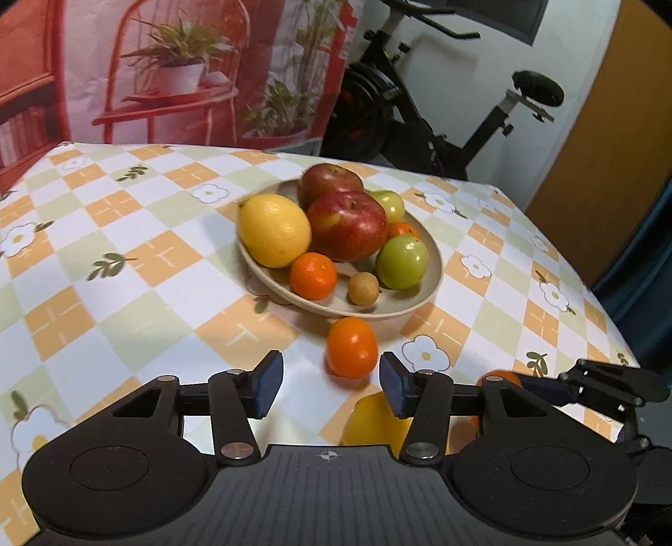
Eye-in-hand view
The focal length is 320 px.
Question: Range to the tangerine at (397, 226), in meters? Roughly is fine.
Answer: 0.30m, roughly.

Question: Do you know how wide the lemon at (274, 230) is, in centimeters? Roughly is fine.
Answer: Somewhere near 5cm.

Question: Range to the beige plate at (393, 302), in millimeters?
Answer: Close to 265mm.

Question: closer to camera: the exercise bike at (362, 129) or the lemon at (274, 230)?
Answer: The lemon sits closer.

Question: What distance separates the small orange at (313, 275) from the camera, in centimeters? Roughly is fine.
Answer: Around 23cm.

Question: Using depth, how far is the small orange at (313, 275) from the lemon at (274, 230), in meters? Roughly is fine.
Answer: About 0.04m, straight-line.

